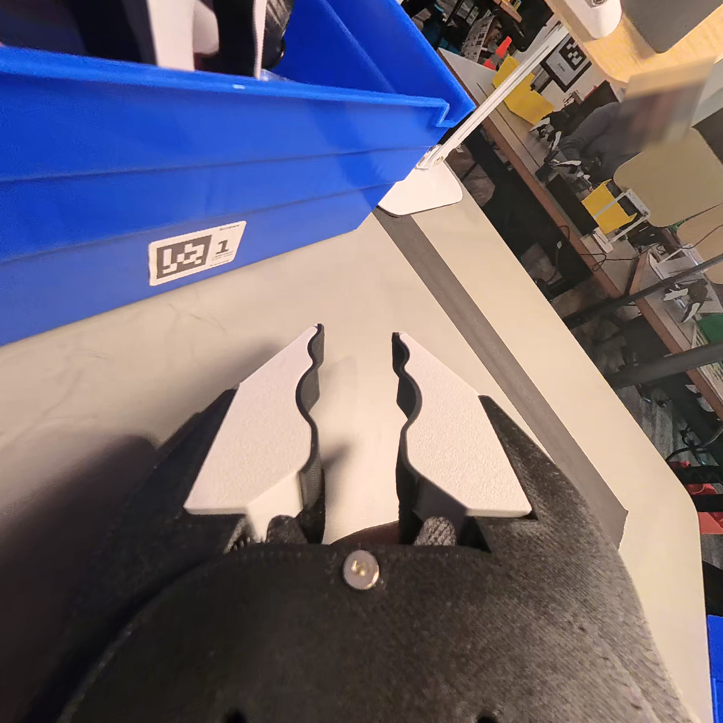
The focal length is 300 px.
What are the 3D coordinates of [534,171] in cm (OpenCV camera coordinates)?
(68.5, -75.0, 120.0)

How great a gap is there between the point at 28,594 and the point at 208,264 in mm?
126

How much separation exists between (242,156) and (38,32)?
0.05m

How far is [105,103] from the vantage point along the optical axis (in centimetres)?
5.8

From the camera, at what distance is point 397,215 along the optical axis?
0.27 m

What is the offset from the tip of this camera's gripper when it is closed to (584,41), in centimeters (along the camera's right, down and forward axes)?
(16.1, -21.4, 6.6)

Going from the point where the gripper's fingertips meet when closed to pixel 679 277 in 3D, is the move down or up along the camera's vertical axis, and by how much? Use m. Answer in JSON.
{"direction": "up", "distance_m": 0.269}

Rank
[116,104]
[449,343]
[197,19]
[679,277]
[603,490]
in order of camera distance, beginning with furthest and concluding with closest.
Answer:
[679,277] → [603,490] → [449,343] → [197,19] → [116,104]

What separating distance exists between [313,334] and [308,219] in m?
0.07

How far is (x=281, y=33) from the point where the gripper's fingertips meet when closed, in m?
0.17

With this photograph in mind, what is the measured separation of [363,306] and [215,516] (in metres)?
0.17

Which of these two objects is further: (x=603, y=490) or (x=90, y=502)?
(x=603, y=490)

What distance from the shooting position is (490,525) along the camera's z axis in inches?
2.41

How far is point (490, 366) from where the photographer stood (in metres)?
0.26

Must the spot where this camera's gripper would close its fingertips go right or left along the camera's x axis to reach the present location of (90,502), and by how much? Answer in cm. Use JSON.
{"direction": "left", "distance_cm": 9.2}

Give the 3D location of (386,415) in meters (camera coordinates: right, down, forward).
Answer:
(0.015, 0.032, 0.183)

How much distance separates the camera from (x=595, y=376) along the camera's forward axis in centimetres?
35.7

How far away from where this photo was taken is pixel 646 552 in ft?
0.88

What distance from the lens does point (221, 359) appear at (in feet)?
0.48

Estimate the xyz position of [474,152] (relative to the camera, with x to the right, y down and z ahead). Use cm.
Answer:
(49.8, -92.3, 134.0)

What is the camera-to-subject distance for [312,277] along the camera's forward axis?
194mm

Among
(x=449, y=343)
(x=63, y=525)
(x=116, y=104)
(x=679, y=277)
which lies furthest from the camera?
(x=679, y=277)

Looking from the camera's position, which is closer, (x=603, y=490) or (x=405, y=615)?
(x=405, y=615)

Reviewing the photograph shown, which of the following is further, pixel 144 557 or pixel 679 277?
pixel 679 277

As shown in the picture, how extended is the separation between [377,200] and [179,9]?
0.14 m

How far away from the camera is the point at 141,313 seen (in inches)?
5.33

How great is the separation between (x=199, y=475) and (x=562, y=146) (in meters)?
1.99
